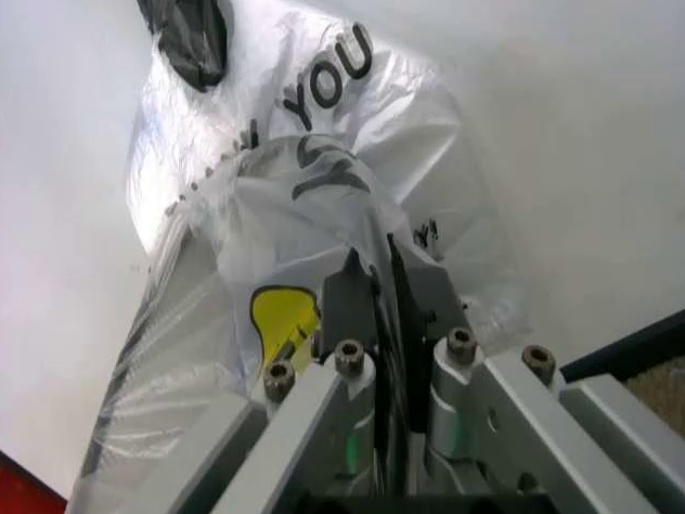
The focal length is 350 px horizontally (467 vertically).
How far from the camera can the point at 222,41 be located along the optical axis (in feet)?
0.96

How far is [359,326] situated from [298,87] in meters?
0.24

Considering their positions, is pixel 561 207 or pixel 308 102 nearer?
pixel 308 102

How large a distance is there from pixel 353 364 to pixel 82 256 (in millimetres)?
518

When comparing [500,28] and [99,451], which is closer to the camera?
[99,451]

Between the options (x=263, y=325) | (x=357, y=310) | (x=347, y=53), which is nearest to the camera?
(x=357, y=310)

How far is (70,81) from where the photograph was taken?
1.206 feet

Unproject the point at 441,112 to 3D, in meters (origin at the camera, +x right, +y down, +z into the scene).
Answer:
(0.082, -0.090, 0.294)

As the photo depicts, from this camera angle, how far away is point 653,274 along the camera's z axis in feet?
1.33

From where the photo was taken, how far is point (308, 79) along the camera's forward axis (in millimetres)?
298

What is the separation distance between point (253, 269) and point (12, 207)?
1.559 feet

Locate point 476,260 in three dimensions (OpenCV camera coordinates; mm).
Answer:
(127, 3, 335)

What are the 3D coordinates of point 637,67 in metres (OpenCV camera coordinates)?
(0.269, -0.129, 0.322)

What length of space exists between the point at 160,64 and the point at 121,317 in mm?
308

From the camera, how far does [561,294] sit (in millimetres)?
422

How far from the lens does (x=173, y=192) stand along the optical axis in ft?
1.15

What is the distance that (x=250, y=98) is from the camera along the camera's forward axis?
12.05 inches

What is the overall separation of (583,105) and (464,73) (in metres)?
0.12

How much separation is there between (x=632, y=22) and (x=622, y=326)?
0.886 feet

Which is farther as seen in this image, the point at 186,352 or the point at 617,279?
the point at 617,279

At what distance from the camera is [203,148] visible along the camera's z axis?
1.085 feet

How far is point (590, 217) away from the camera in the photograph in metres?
0.38

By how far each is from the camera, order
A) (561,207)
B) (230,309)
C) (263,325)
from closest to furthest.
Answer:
(263,325) → (230,309) → (561,207)
